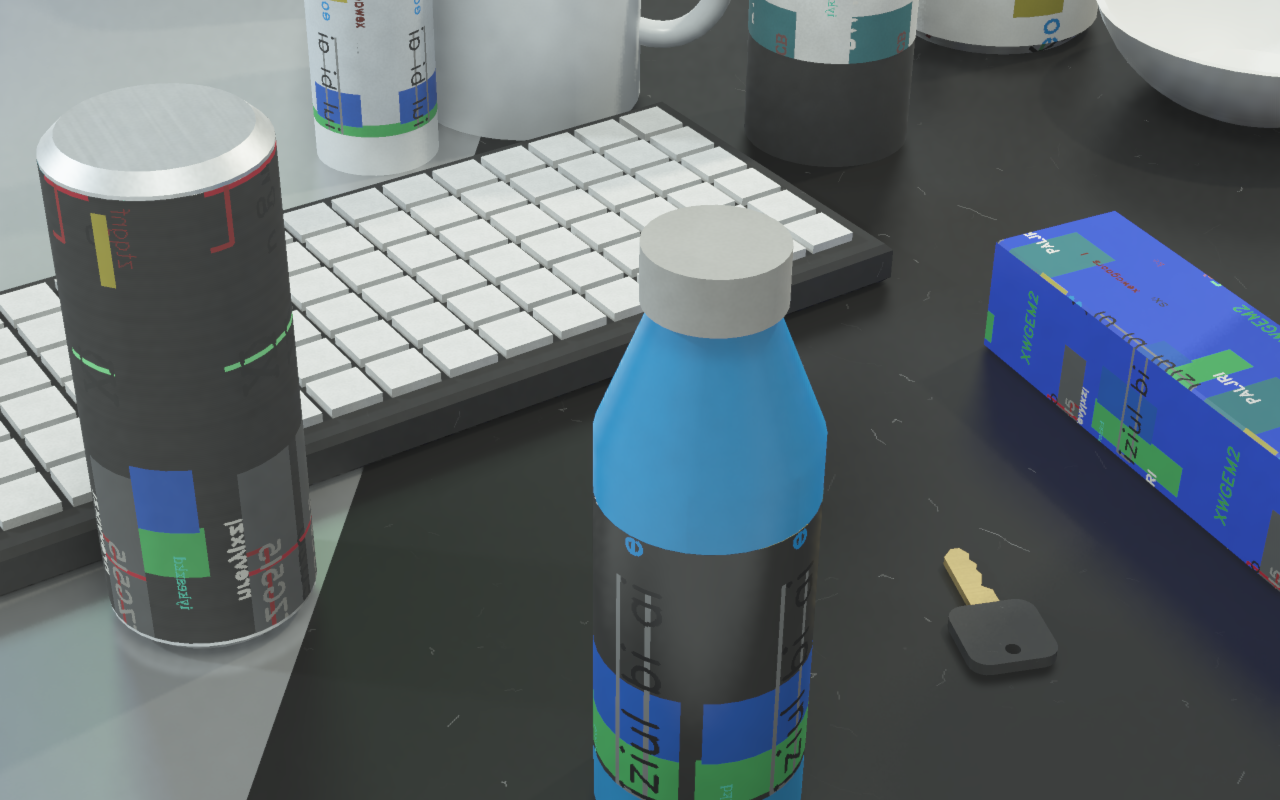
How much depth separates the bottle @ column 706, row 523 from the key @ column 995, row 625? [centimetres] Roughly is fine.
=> 12
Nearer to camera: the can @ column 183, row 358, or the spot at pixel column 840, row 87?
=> can @ column 183, row 358
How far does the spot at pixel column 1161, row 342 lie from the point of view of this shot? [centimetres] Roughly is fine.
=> 58
